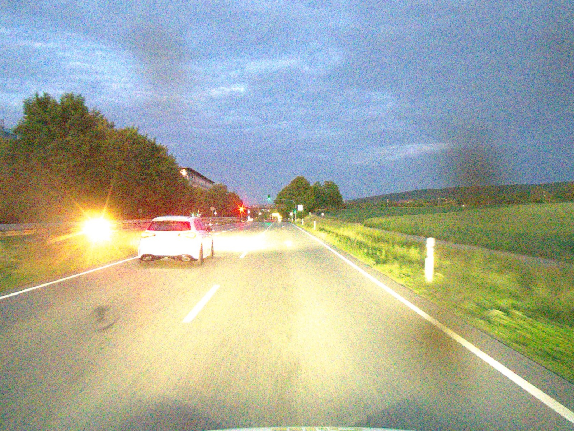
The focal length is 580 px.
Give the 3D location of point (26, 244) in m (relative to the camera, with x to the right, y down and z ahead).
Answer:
(-7.98, 0.83, 17.78)

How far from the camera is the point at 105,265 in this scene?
16.8 meters

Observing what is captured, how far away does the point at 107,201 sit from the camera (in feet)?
224

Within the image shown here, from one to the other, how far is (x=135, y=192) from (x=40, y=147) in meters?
23.5

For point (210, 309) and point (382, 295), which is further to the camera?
point (382, 295)

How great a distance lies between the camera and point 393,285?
41.3 feet

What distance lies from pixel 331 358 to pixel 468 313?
402cm

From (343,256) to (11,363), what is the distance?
15830 millimetres

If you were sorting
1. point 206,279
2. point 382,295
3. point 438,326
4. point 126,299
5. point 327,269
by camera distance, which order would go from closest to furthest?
point 438,326 < point 126,299 < point 382,295 < point 206,279 < point 327,269

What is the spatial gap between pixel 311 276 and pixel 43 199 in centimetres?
4571

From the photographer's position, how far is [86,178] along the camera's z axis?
53.8 m

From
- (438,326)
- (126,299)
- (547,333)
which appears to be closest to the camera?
(547,333)

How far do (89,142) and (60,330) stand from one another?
49.2m

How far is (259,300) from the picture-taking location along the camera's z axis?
1013 centimetres

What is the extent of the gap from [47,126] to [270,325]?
5149cm

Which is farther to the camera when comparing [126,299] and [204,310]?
[126,299]

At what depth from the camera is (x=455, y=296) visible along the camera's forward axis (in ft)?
36.5

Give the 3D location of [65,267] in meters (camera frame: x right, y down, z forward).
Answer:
(-5.63, 1.27, 14.76)

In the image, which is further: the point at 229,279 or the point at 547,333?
the point at 229,279

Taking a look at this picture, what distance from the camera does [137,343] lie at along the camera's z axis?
22.3 feet

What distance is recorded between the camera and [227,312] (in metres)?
8.93

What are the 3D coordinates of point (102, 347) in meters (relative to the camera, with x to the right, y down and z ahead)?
(-2.09, 1.42, 6.55)

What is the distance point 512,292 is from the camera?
1238 cm
